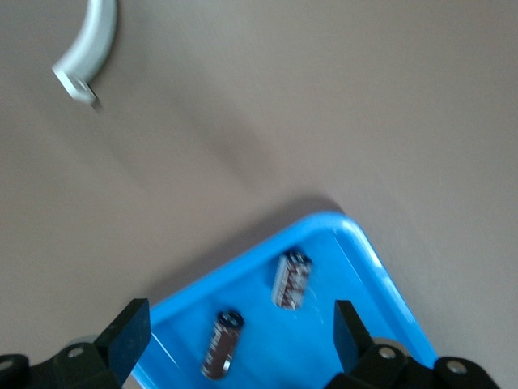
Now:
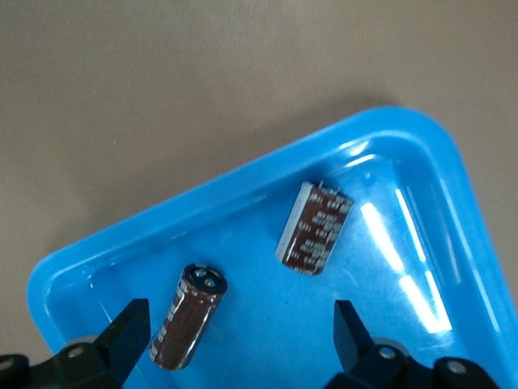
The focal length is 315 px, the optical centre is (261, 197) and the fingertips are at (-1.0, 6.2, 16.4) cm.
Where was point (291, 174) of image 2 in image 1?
[274, 252]
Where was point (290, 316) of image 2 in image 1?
[285, 338]
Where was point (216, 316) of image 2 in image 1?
[240, 343]
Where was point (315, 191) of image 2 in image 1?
[288, 261]
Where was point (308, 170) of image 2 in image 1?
[284, 249]
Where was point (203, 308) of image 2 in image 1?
[232, 339]
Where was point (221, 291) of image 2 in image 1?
[241, 326]
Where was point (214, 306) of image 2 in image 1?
[238, 337]
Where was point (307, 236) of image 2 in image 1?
[288, 287]
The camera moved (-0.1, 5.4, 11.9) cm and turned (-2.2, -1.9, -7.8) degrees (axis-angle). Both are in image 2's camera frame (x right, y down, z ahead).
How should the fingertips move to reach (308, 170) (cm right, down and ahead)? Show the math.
In image 1: (284, 249)
Lens distortion: small
Corrected for the turn = (284, 249) rotated by (2.2, 1.9, 7.8) degrees = (288, 240)
Disparity in y = 240 - 170 = 70 px
Pixels from centre = 240 - 197 = 43 px
Depth = (focal length × move down - pixels from centre × move ahead) / disparity = (315 × 5.4 - 43 × 11.9) / 70 = (1701 - 511.7) / 70 = 1189.3 / 70 = 17.0 cm
Right of the camera = (x - centre x) × depth / focal length = (308 - 261) × 17.0 / 315 = 2.5 cm
Down from the camera = (y - centre y) × depth / focal length = (170 - 197) × 17.0 / 315 = -1.5 cm
Offset = (right, down, depth) - fingertips = (2.5, -1.5, 17.0) - (-1.0, 6.2, 16.4) = (3.5, -7.7, 0.6) cm
If I closed now, would that point be between the fingertips? no
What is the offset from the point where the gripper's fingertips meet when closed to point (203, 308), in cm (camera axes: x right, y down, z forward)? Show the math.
In image 1: (232, 339)
Lens distortion: small
Corrected for the turn = (232, 339) rotated by (2.2, 1.9, 7.8) degrees = (225, 320)
Disparity in x = 225 - 203 = 22 px
Pixels from centre = 225 - 261 = -36 px
Depth = (focal length × move right - pixels from centre × move ahead) / disparity = (315 × (-0.1) - (-36) × 11.9) / 22 = (-31.5 - (-428.4)) / 22 = 396.9 / 22 = 18.0 cm
Right of the camera = (x - centre x) × depth / focal length = (203 - 261) × 18.0 / 315 = -3.3 cm
Down from the camera = (y - centre y) × depth / focal length = (308 - 197) × 18.0 / 315 = 6.3 cm
Offset = (right, down, depth) - fingertips = (-3.3, 6.3, 18.0) - (-1.0, 6.2, 16.4) = (-2.3, 0.1, 1.6) cm
If I closed now, would that point be between the fingertips? no
